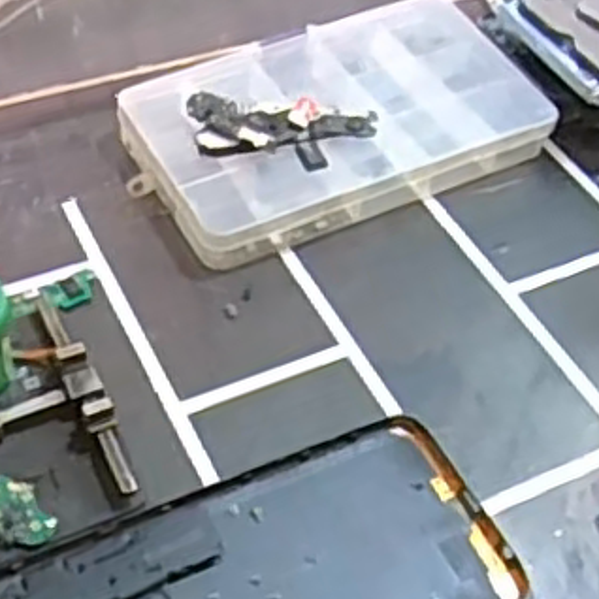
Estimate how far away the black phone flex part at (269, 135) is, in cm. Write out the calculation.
Endpoints: (185, 104), (376, 133)
Real size ≈ 8.0 cm
Size in pixels = √((376 − 185)² + (133 − 104)²) = 193 px
Focal length ≈ 1070 px
Distance from the camera = focal length × real size / size in pixels = 1070 × 8.0 / 193 = 44.4 cm
